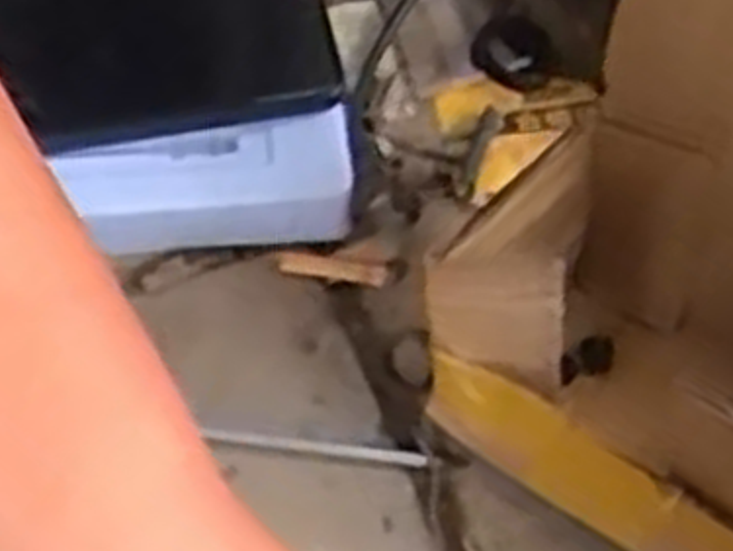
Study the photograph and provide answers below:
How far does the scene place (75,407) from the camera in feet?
0.817

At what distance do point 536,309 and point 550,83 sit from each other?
0.144 metres

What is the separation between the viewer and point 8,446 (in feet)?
0.806

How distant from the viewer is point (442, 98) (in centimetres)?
58.6

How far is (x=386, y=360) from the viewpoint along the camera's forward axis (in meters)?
0.533

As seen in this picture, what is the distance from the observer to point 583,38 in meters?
0.608

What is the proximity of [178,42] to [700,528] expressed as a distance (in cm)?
26.4

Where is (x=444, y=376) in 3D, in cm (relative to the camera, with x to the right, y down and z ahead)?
(2.5, 3.2, 48.9)

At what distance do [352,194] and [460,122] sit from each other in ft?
0.226

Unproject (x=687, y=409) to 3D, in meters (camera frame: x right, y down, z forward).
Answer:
(0.090, 0.037, 0.432)

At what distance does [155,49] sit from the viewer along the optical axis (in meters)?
0.575

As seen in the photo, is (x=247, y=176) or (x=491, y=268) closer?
(x=491, y=268)

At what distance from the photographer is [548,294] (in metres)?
0.465

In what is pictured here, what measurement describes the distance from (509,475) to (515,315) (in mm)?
57

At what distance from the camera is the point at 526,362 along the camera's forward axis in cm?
47.5

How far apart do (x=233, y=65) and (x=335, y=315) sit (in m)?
0.100

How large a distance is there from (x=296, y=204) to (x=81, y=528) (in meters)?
0.299

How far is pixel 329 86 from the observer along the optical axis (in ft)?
1.772

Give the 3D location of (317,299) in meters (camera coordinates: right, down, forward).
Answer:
(-0.017, 0.008, 0.538)
